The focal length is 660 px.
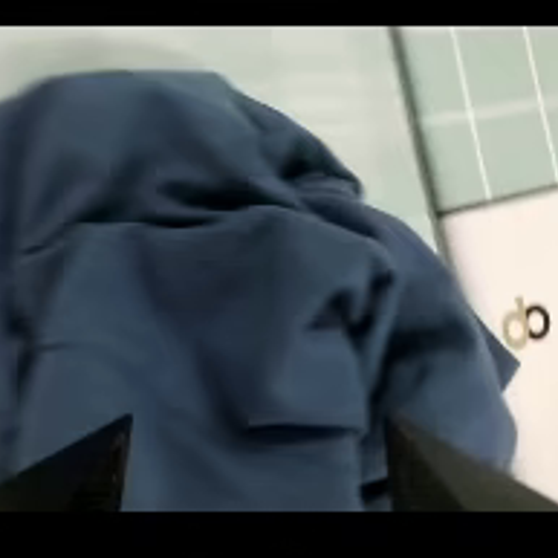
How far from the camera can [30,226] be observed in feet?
0.85

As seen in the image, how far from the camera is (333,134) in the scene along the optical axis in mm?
346

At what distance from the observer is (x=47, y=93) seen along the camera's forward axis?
27.3 cm

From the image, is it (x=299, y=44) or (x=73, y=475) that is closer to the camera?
(x=73, y=475)

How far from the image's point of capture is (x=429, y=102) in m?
0.37

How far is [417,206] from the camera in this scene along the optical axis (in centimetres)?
36.3

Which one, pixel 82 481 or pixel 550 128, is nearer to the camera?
pixel 82 481

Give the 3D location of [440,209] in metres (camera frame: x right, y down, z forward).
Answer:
(0.088, -0.038, 0.368)

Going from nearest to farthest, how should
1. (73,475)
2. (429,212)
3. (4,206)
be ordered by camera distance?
(73,475) → (4,206) → (429,212)

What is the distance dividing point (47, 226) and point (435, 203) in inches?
8.29

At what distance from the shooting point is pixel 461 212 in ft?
1.23

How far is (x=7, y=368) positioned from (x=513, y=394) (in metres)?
0.27

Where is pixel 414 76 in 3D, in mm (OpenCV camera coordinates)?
(74, -111, 372)

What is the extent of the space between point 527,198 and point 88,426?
282mm

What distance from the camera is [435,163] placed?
0.37 metres

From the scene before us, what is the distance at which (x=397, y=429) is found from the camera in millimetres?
185

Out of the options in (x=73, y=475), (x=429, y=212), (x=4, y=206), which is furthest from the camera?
(x=429, y=212)

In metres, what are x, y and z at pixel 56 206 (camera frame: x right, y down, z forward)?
(-0.089, -0.029, 0.263)

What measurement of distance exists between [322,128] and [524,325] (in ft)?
0.53

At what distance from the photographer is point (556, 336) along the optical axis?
1.282ft

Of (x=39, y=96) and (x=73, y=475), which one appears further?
(x=39, y=96)

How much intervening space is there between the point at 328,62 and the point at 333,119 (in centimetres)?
3.1
